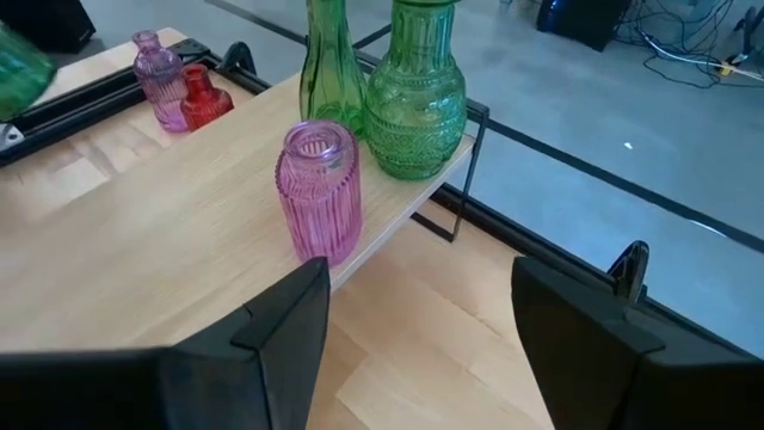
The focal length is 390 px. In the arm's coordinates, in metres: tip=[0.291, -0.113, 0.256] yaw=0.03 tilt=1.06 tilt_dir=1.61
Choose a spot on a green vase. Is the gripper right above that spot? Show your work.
Green vase: at (414, 114)
Going straight down, the gripper lands at: (406, 396)
Gap right in the picture ~ 0.011 m
Gap up in the picture ~ 0.153 m
Picture right, in the arm's axes = (cos(yaw), sin(yaw)) = (cos(0.03), sin(0.03)) = (1.000, 0.030)
Picture up, in the arm's axes = (-sin(yaw), cos(yaw)) = (-0.030, 1.000)
Move = gap right * picture right + gap up * picture up = 0.011 * (1.000, 0.030) + 0.153 * (-0.030, 1.000) = (0.006, 0.153) m
New position = tip + move = (0.291, -0.113) + (0.006, 0.153) = (0.297, 0.040) m
Length of the move = sqrt(0.006**2 + 0.153**2) = 0.153 m
Lined up (within 0.02 m)? 0.153 >= 0.02, so no
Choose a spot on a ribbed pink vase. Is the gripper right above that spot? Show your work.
Ribbed pink vase: at (316, 166)
Going straight down, the gripper lands at: (406, 396)
Gap right in the picture ~ -0.045 m
Gap up in the picture ~ 0.093 m
Picture right, in the arm's axes = (cos(yaw), sin(yaw)) = (cos(0.03), sin(0.03)) = (1.000, 0.030)
Picture up, in the arm's axes = (-sin(yaw), cos(yaw)) = (-0.030, 1.000)
Move = gap right * picture right + gap up * picture up = -0.045 * (1.000, 0.030) + 0.093 * (-0.030, 1.000) = (-0.048, 0.092) m
New position = tip + move = (0.291, -0.113) + (-0.048, 0.092) = (0.243, -0.021) m
Length of the move = sqrt((-0.048)**2 + 0.092**2) = 0.104 m
Lined up (within 0.02 m)? 0.104 >= 0.02, so no
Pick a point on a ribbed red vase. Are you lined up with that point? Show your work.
Ribbed red vase: at (208, 102)
Going straight down, the gripper lands at: (406, 396)
Gap right in the picture ~ -0.216 m
Gap up in the picture ~ 0.333 m
Picture right, in the arm's axes = (cos(yaw), sin(yaw)) = (cos(0.03), sin(0.03)) = (1.000, 0.030)
Picture up, in the arm's axes = (-sin(yaw), cos(yaw)) = (-0.030, 1.000)
Move = gap right * picture right + gap up * picture up = -0.216 * (1.000, 0.030) + 0.333 * (-0.030, 1.000) = (-0.226, 0.327) m
New position = tip + move = (0.291, -0.113) + (-0.226, 0.327) = (0.065, 0.214) m
Length of the move = sqrt((-0.226)**2 + 0.327**2) = 0.397 m
Lined up (within 0.02 m)? 0.397 >= 0.02, so no
